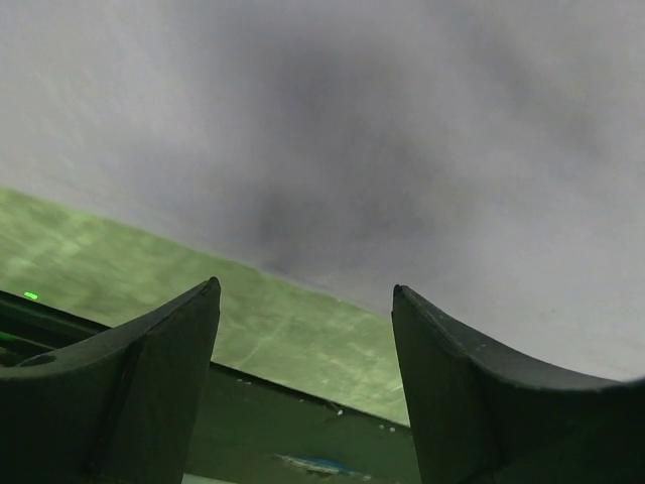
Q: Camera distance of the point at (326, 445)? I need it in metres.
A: The depth is 0.305 m.
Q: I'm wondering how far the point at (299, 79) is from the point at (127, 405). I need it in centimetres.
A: approx 12.1 cm
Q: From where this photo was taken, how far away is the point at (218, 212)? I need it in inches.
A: Approximately 7.0 in.
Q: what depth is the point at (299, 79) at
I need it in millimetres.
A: It's roughly 148 mm from the lens.
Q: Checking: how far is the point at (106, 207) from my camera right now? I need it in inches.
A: About 6.8 in.
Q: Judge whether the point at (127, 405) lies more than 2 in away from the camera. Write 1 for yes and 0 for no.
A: 1
